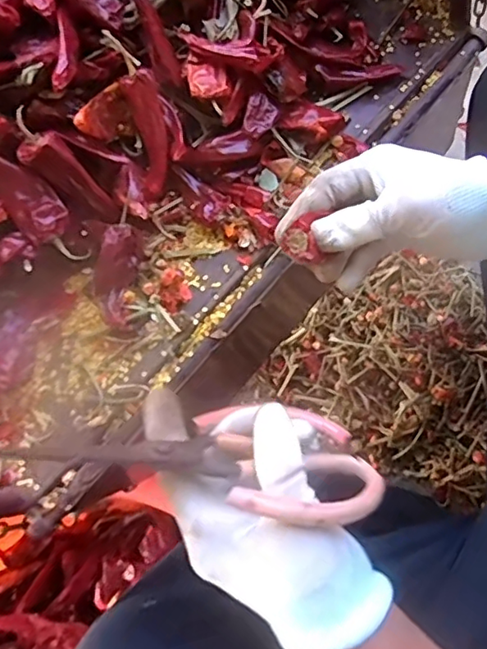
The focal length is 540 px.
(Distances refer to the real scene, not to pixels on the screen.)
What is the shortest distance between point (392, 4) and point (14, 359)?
0.43 meters

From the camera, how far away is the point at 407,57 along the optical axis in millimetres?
425

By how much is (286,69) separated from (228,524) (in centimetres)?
32.7

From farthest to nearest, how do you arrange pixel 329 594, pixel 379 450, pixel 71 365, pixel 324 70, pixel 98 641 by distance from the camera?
pixel 379 450 → pixel 71 365 → pixel 324 70 → pixel 98 641 → pixel 329 594

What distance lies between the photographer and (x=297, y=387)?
2.660 ft

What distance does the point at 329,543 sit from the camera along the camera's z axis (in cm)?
29.7

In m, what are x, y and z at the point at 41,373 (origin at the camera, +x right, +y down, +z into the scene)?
(-0.148, 0.031, 0.483)

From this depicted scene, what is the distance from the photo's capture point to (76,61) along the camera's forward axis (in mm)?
410

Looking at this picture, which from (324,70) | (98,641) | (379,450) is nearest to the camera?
(98,641)

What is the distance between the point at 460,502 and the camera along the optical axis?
2.328 feet

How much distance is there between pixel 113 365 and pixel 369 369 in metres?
0.39

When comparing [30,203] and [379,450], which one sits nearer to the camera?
[30,203]

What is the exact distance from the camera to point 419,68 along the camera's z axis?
0.42 meters

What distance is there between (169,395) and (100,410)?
13.5 centimetres

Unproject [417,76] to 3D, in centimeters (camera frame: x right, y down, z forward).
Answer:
(14.9, -21.4, 42.2)

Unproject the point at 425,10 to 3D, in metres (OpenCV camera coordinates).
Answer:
(0.161, -0.281, 0.426)

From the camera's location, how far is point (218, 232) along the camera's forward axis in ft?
1.48

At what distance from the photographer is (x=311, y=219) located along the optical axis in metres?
0.32

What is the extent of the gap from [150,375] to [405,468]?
1.444ft

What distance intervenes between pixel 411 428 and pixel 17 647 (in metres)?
0.49

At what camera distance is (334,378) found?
775 mm

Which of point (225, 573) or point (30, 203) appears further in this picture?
point (30, 203)
